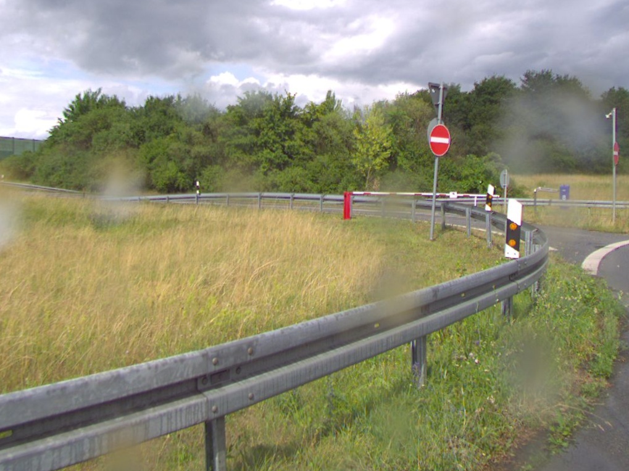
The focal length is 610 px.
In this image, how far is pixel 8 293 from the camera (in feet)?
27.2

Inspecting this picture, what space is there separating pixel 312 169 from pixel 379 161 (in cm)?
518

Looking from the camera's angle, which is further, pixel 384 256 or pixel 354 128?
pixel 354 128

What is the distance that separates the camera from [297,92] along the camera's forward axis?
161 ft

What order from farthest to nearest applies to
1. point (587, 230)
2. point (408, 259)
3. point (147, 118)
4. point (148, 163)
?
point (147, 118), point (148, 163), point (587, 230), point (408, 259)

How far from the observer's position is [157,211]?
2726cm

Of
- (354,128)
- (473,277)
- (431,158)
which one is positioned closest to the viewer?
(473,277)

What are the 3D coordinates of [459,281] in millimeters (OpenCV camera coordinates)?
(2245, 676, 9857)

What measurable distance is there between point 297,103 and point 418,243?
124ft

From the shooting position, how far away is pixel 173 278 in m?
10.2

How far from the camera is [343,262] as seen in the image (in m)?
11.9

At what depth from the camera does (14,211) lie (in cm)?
2586

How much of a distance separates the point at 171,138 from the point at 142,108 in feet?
48.4

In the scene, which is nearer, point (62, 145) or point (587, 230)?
point (587, 230)

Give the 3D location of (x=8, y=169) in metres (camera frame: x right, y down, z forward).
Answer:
(-39.07, -8.01, 75.22)

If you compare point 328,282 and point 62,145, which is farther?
point 62,145

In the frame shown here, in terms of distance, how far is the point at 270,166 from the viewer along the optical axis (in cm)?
4925

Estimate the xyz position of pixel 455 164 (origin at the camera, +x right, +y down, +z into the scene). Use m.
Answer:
(10.41, -5.12, 46.29)

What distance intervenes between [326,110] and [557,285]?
4327cm

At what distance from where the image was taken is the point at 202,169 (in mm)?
50233

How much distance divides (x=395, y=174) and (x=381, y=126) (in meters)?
4.04

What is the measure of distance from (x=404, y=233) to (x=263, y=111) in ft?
115

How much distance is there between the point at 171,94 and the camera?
62337 millimetres
